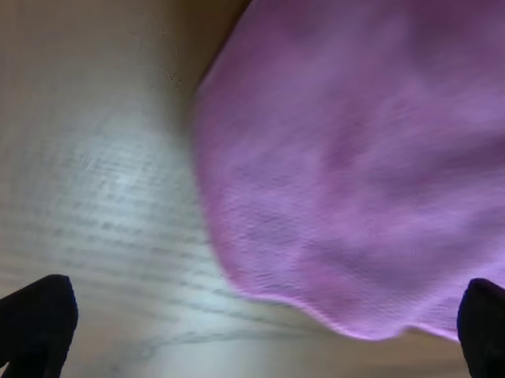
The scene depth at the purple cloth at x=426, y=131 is 15.6 cm.
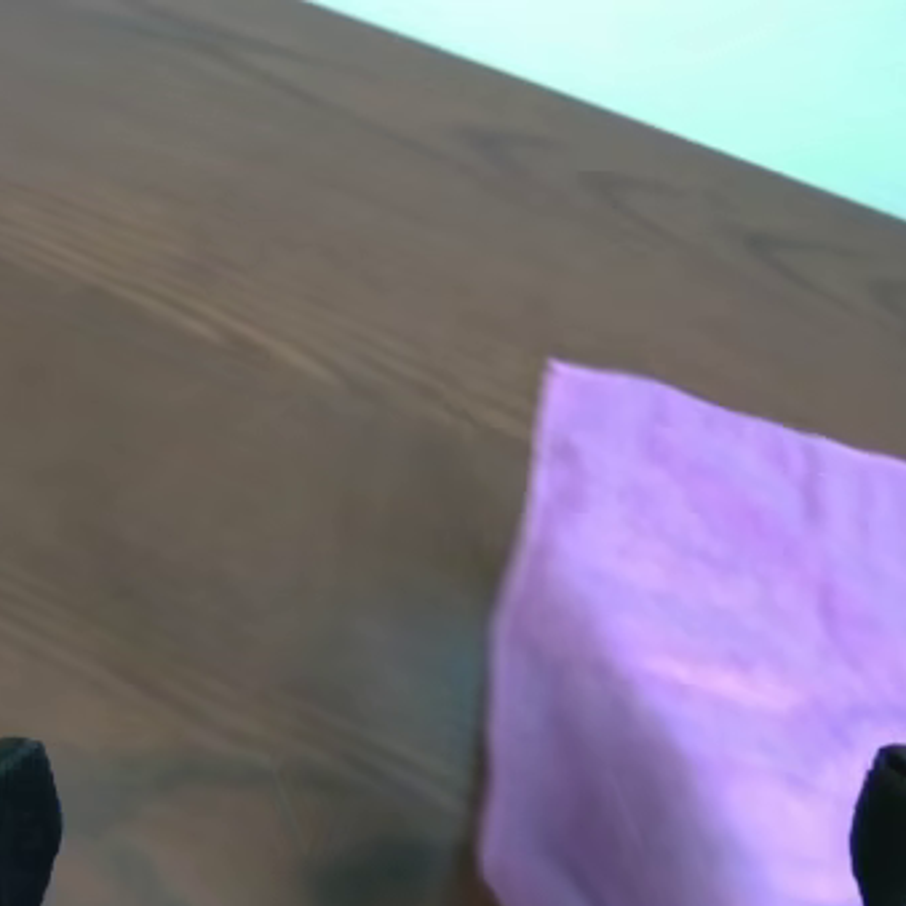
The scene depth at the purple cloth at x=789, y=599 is 40.0 cm.
